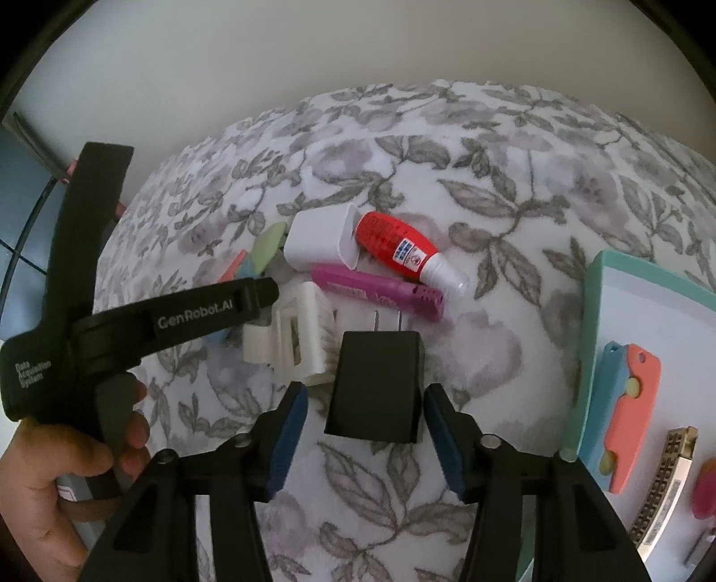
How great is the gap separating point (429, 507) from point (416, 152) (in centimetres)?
24.0

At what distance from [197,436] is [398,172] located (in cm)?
26.1

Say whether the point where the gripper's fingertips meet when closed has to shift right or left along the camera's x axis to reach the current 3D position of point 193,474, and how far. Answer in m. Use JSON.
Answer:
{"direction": "left", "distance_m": 0.051}

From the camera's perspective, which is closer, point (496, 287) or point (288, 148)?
point (496, 287)

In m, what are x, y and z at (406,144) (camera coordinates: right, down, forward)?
(0.035, -0.139, 0.190)

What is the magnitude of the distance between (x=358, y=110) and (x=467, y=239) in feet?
0.765

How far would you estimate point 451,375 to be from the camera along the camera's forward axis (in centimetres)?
13.4

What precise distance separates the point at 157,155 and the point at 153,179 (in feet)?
0.519

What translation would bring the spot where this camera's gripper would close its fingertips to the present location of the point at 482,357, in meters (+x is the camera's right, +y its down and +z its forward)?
(0.061, -0.015, 0.003)

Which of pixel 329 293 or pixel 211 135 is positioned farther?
pixel 211 135

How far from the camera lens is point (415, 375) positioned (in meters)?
0.116

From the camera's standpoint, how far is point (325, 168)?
8.45 inches

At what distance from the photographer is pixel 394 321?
0.155 m

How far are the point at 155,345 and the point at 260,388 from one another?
0.315 ft

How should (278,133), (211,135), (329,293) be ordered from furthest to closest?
(211,135) > (278,133) > (329,293)

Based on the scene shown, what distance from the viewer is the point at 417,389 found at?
11.4cm

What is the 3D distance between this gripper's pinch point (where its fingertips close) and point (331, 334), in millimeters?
40

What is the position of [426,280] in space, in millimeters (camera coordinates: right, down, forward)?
(34, -19, 144)

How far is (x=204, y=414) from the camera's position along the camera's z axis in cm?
17.4

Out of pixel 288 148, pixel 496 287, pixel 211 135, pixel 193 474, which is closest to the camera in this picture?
pixel 193 474

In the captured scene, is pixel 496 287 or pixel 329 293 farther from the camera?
pixel 329 293

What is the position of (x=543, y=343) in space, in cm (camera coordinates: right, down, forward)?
(9.6, 1.5, 12.3)

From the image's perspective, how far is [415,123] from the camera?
0.718 feet

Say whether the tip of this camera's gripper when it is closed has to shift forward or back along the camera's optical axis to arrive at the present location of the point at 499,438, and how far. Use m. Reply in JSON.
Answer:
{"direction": "back", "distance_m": 0.057}

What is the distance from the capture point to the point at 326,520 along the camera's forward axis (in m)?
0.123

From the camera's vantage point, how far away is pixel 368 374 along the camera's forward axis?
0.395ft

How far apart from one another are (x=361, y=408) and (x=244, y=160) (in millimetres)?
350
